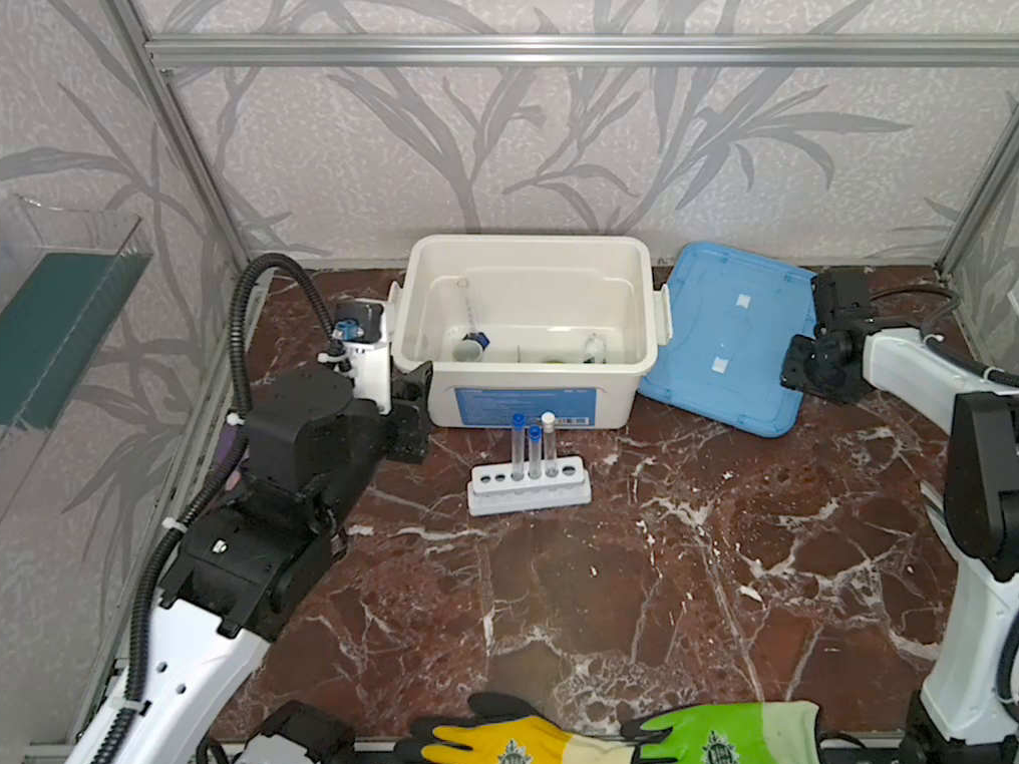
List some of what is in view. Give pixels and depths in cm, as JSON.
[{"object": "white test tube rack", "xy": [493, 491], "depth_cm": 94.6}, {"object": "test tube cork stopper", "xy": [548, 418], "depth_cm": 86.2}, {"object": "blue plastic bin lid", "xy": [735, 316], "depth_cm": 117.7}, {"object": "white plastic storage bin", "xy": [497, 331], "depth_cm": 113.8}]
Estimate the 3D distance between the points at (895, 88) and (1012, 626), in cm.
74.8
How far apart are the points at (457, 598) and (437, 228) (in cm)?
61.0
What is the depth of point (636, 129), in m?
1.098
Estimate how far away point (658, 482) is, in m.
0.990
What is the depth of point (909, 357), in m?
0.690
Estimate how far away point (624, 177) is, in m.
1.164
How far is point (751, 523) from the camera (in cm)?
95.3
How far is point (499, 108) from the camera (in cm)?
106.5
